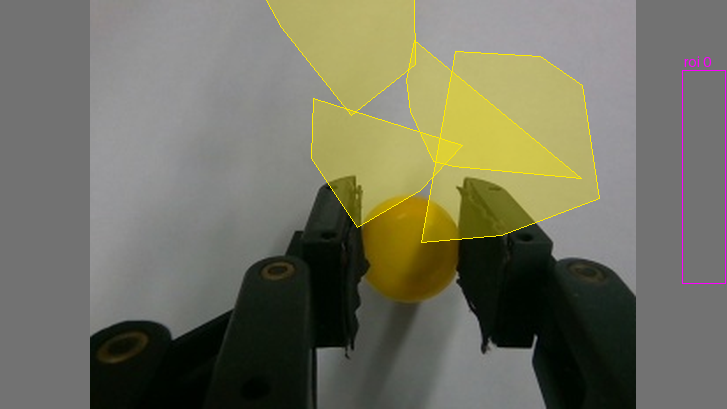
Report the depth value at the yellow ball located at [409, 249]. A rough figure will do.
0.09 m
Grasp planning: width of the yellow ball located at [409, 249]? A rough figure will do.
0.02 m
